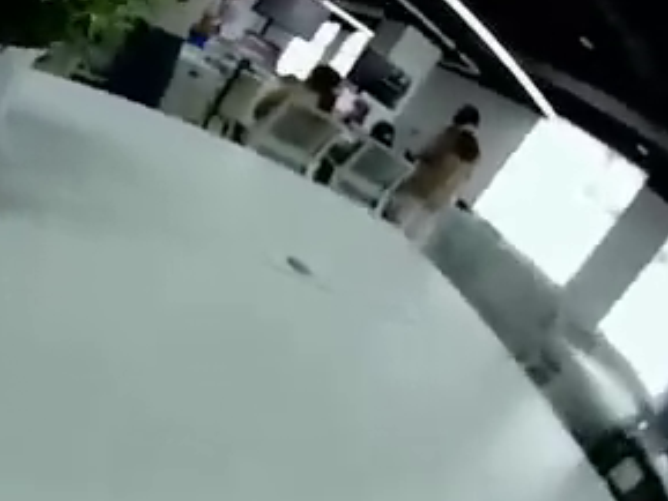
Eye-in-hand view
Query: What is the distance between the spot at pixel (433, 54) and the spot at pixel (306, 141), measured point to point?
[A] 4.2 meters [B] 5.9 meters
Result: A
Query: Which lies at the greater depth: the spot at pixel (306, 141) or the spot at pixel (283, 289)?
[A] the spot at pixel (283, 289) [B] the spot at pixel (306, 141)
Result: B
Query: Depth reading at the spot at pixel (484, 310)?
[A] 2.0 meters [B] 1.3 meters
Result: B
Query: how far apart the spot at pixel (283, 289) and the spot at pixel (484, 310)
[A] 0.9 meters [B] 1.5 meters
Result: A
